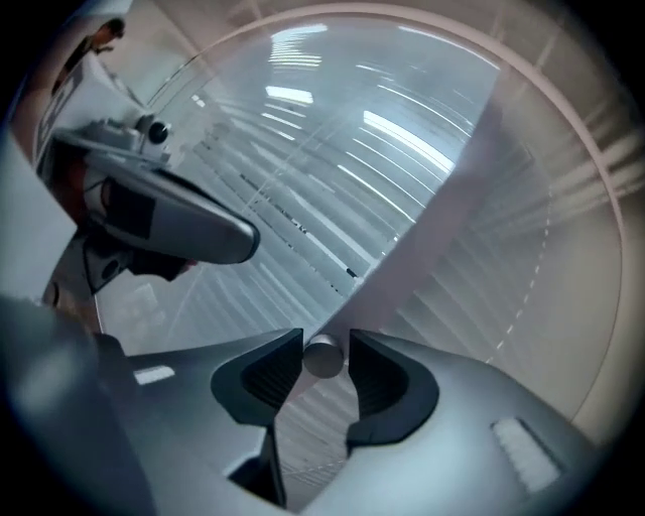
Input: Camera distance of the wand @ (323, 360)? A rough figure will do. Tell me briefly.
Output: Maybe 4 inches.
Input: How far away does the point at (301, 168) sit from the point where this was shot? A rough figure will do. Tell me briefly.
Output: It's 7 inches away.
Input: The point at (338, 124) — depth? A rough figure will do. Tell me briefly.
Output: 7 inches, roughly.
